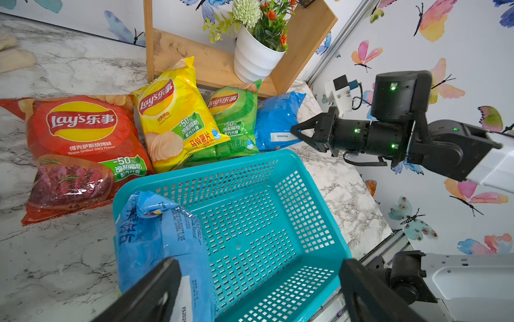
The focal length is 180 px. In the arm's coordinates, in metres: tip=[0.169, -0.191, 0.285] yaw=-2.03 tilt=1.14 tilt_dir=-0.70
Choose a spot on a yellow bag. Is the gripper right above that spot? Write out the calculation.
Yellow bag: pixel (181, 130)
Going straight down, the gripper lands at: (208, 281)
Error right in the image ≈ -0.067 m
Error up in the image ≈ 0.218 m
Image right, in the arm's axes = (cos(yaw), sin(yaw)) = (cos(-2.03), sin(-2.03)) = (-0.443, -0.896)
Image up, in the arm's axes = (-sin(yaw), cos(yaw)) = (0.896, -0.443)
Move = error right × image right + error up × image up = -0.067 × (-0.443, -0.896) + 0.218 × (0.896, -0.443) = (0.225, -0.037) m
Goal = tip + move = (0.169, -0.191) + (0.225, -0.037) = (0.394, -0.228) m
Distance to move = √(0.225² + (-0.037)²) = 0.228 m
Lined up (within 0.02 m)? 0.228 ≥ 0.02, so no
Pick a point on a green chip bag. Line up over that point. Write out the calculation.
Green chip bag: pixel (233, 102)
Going straight down, the gripper lands at: (208, 281)
Error right in the image ≈ 0.017 m
Error up in the image ≈ 0.325 m
Image right, in the arm's axes = (cos(yaw), sin(yaw)) = (cos(-2.03), sin(-2.03)) = (-0.443, -0.896)
Image up, in the arm's axes = (-sin(yaw), cos(yaw)) = (0.896, -0.443)
Move = error right × image right + error up × image up = 0.017 × (-0.443, -0.896) + 0.325 × (0.896, -0.443) = (0.284, -0.159) m
Goal = tip + move = (0.169, -0.191) + (0.284, -0.159) = (0.453, -0.350) m
Distance to move = √(0.284² + (-0.159)²) = 0.325 m
Lined up before the move (within 0.02 m)? 0.325 ≥ 0.02, so no
